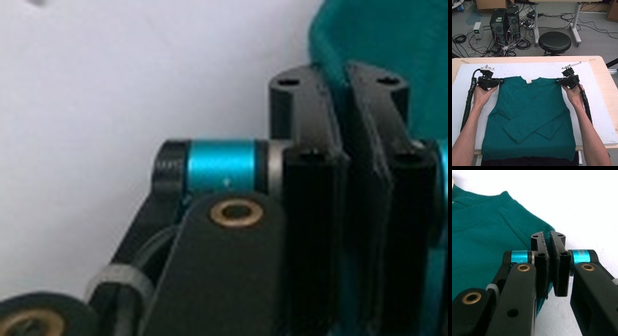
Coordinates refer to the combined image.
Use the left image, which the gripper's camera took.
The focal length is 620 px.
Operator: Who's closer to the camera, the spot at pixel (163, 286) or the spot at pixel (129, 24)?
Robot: The spot at pixel (163, 286)
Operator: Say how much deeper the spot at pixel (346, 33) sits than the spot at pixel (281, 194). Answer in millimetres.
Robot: 83 millimeters
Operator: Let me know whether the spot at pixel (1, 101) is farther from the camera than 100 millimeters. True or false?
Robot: True
